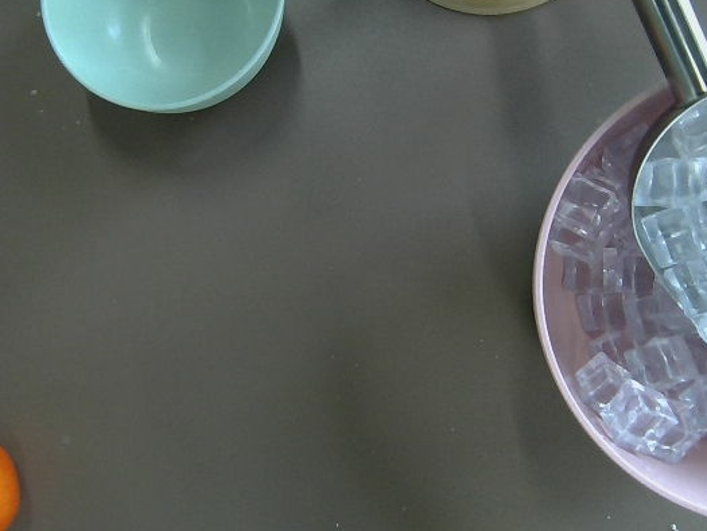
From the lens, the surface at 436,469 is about 366 millimetres away.
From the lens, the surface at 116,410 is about 381 millimetres away.
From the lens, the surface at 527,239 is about 368 millimetres away.
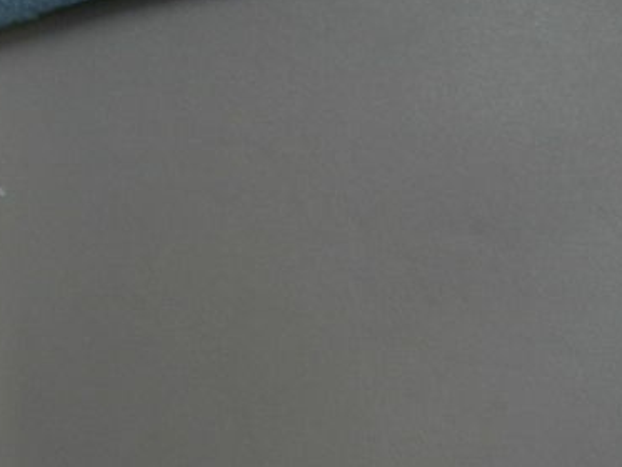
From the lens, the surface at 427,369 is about 186 millimetres away.
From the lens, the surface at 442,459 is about 182 millimetres away.
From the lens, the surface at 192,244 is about 201 millimetres away.
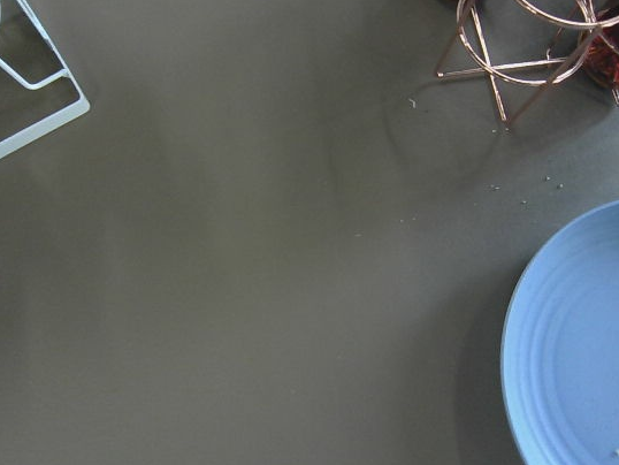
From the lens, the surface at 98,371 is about 328 millimetres away.
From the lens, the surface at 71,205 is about 353 millimetres away.
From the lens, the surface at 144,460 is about 317 millimetres away.
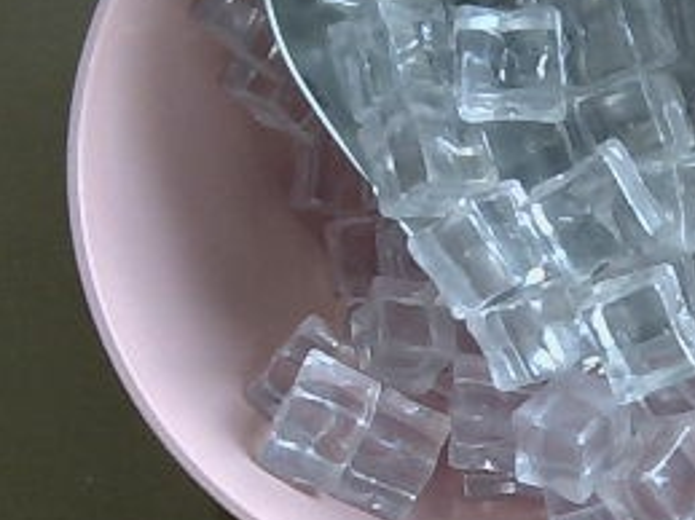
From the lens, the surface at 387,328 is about 316 millimetres away.
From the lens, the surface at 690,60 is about 276 millimetres away.
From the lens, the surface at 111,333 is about 279 millimetres away.
